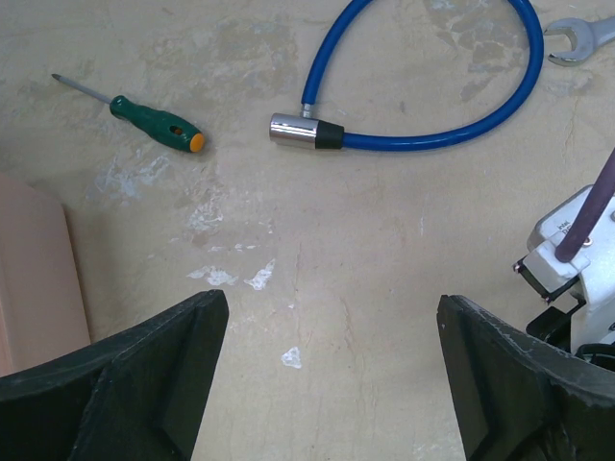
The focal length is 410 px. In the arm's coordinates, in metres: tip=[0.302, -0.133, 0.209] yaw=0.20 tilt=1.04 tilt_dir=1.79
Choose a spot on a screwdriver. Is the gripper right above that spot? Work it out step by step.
Screwdriver: at (167, 129)
Where the gripper would land: (350, 309)
Gap right in the image: about -0.149 m
Gap up in the image: about 0.146 m
Image right, in the arm's axes = (cos(yaw), sin(yaw)) = (cos(0.20), sin(0.20)) = (0.980, 0.199)
Image up, in the arm's axes = (-sin(yaw), cos(yaw)) = (-0.199, 0.980)
Move = gap right * image right + gap up * image up = -0.149 * (0.980, 0.199) + 0.146 * (-0.199, 0.980) = (-0.175, 0.113) m
New position = tip + move = (0.302, -0.133) + (-0.175, 0.113) = (0.127, -0.020) m
Length of the move = sqrt((-0.175)^2 + 0.113^2) = 0.208 m
Lined up (within 0.02 m)? 0.208 >= 0.02, so no
